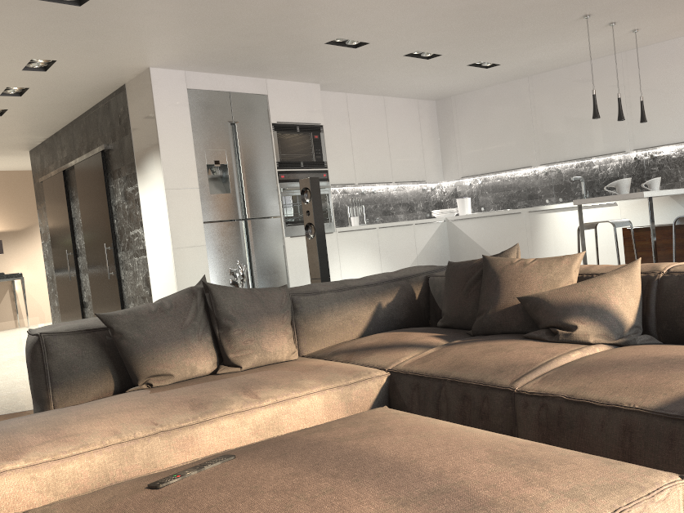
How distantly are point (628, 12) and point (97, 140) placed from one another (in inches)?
207

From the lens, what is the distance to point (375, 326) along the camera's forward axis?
3.56 m

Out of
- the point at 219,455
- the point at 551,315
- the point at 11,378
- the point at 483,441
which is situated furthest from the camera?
the point at 11,378

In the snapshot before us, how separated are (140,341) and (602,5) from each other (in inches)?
179

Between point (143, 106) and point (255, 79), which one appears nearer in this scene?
point (143, 106)

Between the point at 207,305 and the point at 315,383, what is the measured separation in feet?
2.16

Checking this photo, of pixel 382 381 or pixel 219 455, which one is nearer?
pixel 219 455

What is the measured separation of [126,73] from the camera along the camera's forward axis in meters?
6.39

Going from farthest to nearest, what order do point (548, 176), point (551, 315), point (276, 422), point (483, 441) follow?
point (548, 176) → point (551, 315) → point (276, 422) → point (483, 441)

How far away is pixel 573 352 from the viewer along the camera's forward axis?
242 centimetres

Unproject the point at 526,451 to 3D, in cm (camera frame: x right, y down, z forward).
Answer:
(41, 43, 155)

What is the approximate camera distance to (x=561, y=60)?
24.5 ft

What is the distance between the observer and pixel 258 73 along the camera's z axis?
6.83 meters

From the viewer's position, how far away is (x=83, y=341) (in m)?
2.88

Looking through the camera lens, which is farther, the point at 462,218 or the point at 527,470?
the point at 462,218

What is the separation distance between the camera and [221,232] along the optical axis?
662 centimetres

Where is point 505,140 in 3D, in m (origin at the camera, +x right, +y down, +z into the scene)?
(1.95, -1.38, 8.47)

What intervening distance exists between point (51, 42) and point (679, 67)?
563 centimetres

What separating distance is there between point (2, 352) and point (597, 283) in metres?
7.65

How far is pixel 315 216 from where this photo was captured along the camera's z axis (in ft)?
13.5

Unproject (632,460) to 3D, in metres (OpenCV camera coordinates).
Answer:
(0.77, 0.54, 1.84)

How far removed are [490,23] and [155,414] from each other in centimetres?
454

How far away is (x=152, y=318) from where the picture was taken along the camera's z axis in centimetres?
287
